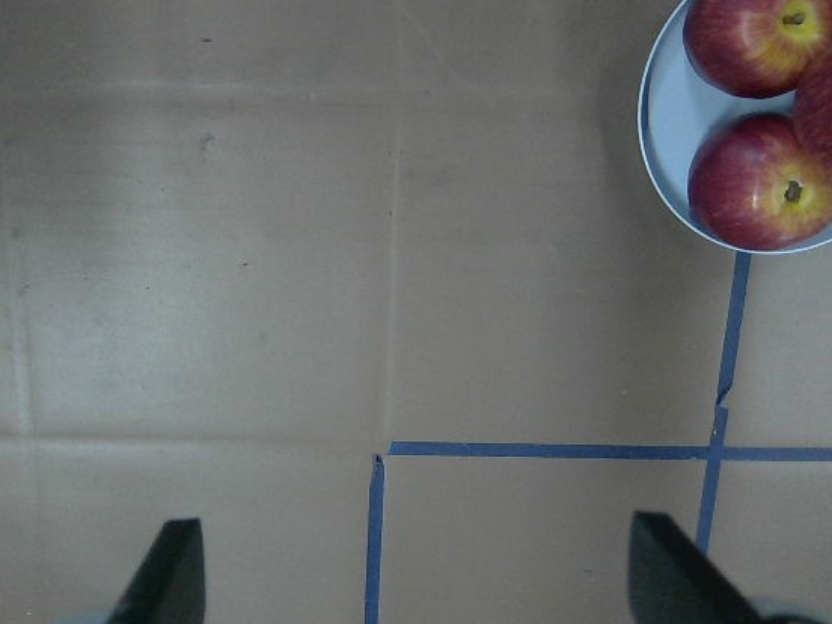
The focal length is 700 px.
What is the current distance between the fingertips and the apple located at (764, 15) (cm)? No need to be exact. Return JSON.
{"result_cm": 35}
